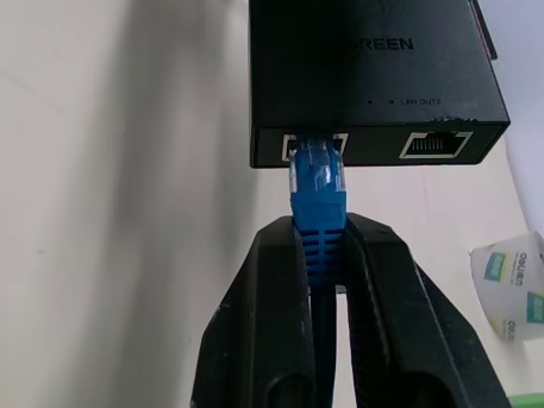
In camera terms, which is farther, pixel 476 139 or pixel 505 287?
pixel 505 287

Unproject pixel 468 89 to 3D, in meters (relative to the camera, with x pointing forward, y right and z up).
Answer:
(0.118, 0.050, 0.029)

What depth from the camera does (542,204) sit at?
0.67 m

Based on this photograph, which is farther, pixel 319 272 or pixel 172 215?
pixel 172 215

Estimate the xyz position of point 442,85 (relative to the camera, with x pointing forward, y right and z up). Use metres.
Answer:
(0.119, 0.044, 0.031)

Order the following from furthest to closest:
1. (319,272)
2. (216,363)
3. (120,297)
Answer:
(120,297) > (319,272) > (216,363)

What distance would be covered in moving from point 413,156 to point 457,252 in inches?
13.64

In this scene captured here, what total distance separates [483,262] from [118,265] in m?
0.37

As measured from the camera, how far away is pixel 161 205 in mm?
173

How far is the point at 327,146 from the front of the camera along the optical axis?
103 millimetres

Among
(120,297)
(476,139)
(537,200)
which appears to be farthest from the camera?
(537,200)

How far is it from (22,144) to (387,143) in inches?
4.17

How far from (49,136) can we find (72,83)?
25 mm

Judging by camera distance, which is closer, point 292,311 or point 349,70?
point 292,311

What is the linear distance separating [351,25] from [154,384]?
118mm

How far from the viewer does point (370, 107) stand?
115 millimetres

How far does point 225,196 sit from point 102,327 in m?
0.08

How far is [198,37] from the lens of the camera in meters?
0.23

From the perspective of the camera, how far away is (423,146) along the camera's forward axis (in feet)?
0.40

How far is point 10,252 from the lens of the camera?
125 millimetres

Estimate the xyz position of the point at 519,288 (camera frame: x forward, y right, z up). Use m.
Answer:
(0.395, 0.209, -0.071)

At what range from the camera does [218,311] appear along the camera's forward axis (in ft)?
0.24

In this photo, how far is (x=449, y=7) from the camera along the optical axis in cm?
13.1
